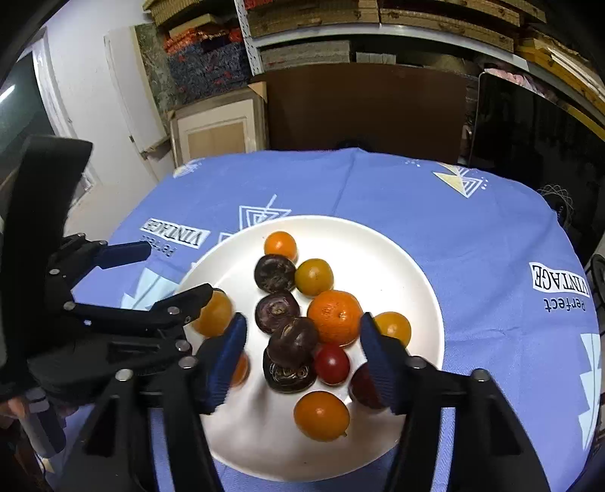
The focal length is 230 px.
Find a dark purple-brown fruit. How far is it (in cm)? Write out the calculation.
Location: (278, 306)
Endpoints: (256, 323), (294, 298)
Span in the image = √((294 - 256)² + (323 - 298)²) = 45 px
True span ≈ 4.0 cm
Depth = focal length × true span / span in the image = 230 × 4.0 / 45 = 20.4 cm
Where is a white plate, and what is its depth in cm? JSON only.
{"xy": [253, 434], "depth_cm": 14.6}
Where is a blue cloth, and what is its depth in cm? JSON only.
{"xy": [501, 265], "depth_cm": 20.3}
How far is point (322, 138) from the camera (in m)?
0.904
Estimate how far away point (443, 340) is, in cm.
14.9
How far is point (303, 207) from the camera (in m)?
0.325
